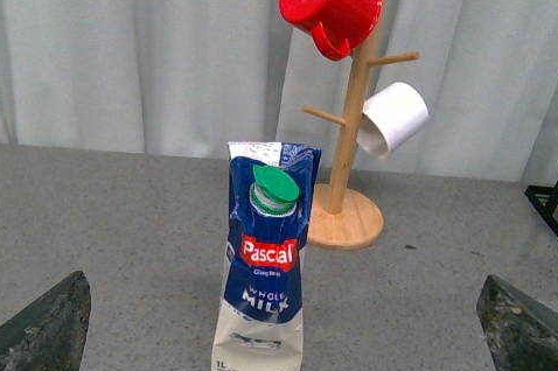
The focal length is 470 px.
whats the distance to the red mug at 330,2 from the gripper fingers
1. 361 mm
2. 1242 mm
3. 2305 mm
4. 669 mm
1.
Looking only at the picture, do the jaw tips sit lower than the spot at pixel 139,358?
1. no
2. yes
1.
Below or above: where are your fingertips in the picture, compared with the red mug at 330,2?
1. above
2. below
2.
